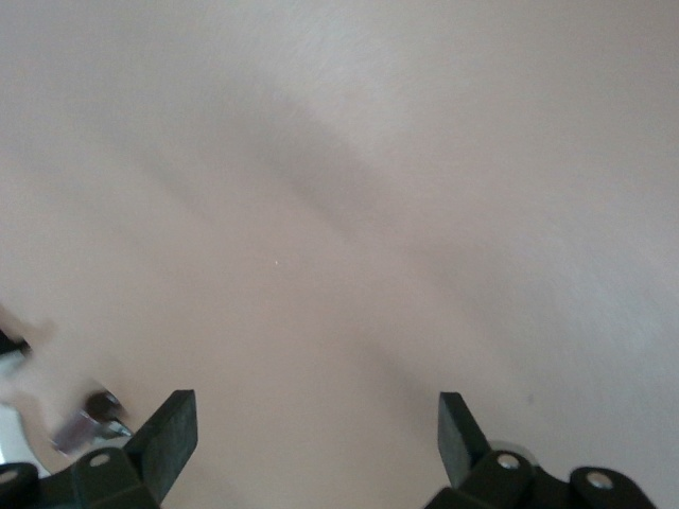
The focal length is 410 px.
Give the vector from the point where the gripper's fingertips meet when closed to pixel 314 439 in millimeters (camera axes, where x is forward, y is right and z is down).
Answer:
(170, -13, 85)

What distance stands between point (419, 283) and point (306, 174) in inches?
4.29

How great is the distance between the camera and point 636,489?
94 millimetres

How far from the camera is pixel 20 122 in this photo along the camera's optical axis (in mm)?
325

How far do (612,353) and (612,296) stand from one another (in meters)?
0.040

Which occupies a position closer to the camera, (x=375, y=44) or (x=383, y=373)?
(x=375, y=44)

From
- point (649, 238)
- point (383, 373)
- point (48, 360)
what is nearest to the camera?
point (649, 238)

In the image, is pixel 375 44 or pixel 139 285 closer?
pixel 375 44

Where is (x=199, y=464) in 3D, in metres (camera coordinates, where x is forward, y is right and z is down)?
(0.368, -0.129, 0.186)

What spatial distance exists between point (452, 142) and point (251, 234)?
0.154 metres

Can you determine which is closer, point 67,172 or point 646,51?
point 646,51

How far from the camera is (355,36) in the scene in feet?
0.841

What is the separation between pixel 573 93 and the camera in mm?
238

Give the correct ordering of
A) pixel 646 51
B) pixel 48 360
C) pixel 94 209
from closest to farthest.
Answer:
pixel 646 51, pixel 94 209, pixel 48 360

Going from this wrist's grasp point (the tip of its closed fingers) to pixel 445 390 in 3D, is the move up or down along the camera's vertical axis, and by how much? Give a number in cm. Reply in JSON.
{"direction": "down", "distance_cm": 3.4}

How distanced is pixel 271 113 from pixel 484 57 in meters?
0.140

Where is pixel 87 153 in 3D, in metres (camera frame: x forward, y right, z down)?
(0.318, -0.199, -0.083)

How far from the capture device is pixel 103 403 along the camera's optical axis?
1.198ft

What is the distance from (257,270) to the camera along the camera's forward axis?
310 mm

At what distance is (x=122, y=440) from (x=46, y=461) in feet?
0.368

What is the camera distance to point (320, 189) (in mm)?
285

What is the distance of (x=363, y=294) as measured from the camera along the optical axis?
0.296 meters

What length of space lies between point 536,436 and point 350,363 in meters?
0.143

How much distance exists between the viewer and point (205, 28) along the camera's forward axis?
27.5 centimetres

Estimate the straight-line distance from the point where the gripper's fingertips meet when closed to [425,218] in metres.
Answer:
0.156

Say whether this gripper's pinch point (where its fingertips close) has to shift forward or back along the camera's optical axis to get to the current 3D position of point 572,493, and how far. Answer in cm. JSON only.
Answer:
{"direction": "back", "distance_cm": 6.7}

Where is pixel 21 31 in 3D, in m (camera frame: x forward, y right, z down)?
(0.305, -0.239, -0.170)
